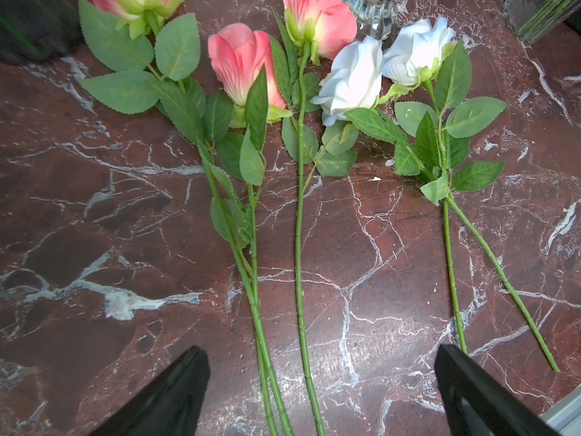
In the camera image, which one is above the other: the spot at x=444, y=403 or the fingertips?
the fingertips
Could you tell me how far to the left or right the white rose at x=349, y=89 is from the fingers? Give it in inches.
right 1.0in
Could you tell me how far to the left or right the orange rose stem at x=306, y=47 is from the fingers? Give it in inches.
left 0.6in
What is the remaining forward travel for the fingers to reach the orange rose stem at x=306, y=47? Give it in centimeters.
about 22.9cm
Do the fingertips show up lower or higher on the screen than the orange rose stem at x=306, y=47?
lower
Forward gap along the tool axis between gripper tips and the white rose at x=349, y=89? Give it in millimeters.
about 172mm
